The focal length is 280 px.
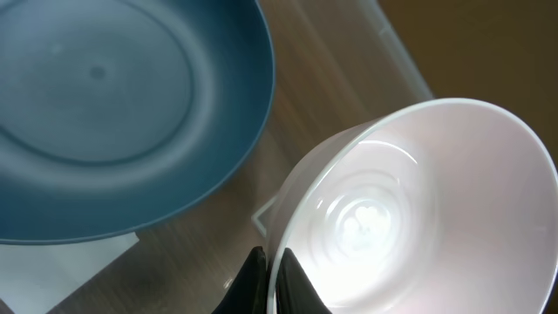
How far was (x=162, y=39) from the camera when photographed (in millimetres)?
202

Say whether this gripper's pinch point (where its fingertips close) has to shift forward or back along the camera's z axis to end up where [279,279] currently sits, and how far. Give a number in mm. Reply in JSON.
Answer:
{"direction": "back", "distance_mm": 23}

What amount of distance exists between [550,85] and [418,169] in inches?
12.62

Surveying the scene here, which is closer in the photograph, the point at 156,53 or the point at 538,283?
the point at 538,283

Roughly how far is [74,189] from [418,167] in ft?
0.581

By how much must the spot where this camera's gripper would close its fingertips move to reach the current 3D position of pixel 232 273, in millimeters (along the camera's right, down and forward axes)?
(-34, 56, 123)

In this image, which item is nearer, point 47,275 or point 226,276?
point 47,275

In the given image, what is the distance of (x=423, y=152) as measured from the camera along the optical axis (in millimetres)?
122

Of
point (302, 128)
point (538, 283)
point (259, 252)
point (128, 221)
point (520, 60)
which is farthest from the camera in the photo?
point (520, 60)

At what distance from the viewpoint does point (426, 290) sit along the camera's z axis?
0.415ft

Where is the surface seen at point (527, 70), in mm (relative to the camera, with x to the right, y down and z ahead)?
(287, -98, 321)

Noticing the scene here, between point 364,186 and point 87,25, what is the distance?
0.654ft

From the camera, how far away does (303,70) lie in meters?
0.301

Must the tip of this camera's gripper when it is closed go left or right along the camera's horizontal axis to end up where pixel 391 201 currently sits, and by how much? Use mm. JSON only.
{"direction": "right", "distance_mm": 51}

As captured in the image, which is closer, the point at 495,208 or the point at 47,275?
the point at 495,208

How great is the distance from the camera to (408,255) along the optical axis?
0.426 feet

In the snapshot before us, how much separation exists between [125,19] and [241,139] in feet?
0.397

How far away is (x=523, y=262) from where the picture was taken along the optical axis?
113 mm

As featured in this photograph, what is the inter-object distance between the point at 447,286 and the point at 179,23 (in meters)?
0.224

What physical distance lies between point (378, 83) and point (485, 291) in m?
0.289

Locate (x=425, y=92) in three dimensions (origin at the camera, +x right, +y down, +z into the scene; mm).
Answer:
(213, -91, 403)

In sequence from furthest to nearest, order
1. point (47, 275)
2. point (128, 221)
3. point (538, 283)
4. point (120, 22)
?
point (120, 22) → point (47, 275) → point (128, 221) → point (538, 283)

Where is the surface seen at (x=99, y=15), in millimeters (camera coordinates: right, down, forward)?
(-117, -93, 186)

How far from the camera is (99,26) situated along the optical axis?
187mm

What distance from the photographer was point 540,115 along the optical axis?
13.19 inches

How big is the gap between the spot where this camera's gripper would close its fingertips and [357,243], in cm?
4.6

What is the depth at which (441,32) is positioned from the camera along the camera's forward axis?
0.361 meters
